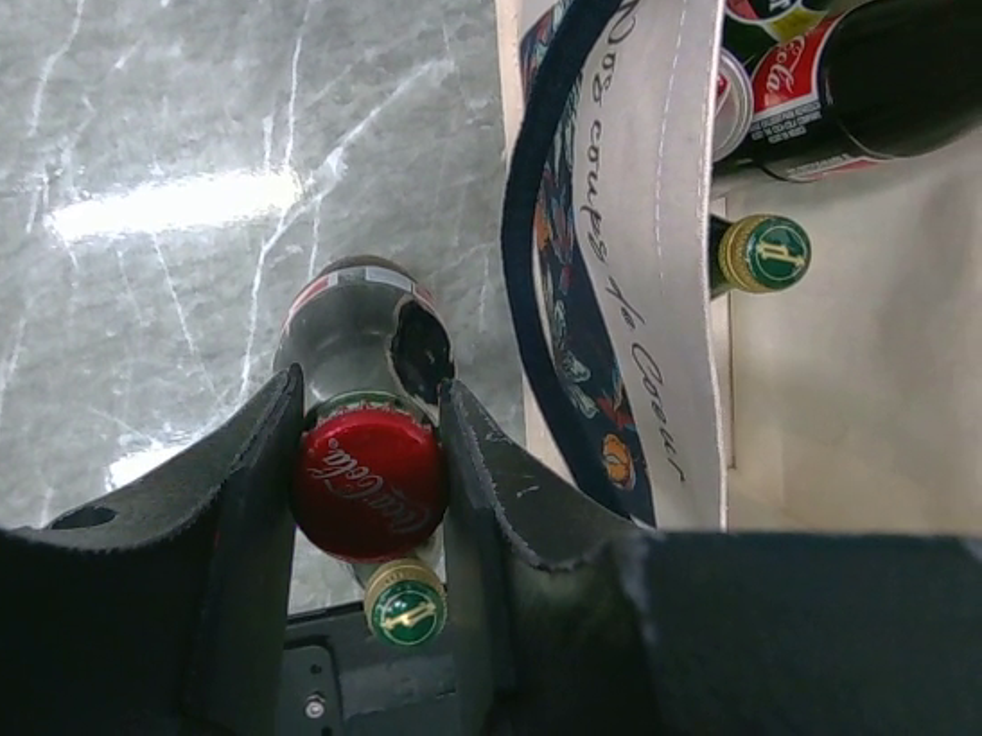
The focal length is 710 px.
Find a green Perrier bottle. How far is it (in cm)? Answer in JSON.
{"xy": [760, 252], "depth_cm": 24.2}
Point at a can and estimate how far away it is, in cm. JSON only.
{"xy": [733, 90], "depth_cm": 29.4}
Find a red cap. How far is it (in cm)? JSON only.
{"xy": [368, 489], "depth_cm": 8.7}
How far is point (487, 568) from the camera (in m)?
0.032
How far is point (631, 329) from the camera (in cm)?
24.8
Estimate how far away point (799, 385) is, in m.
0.383
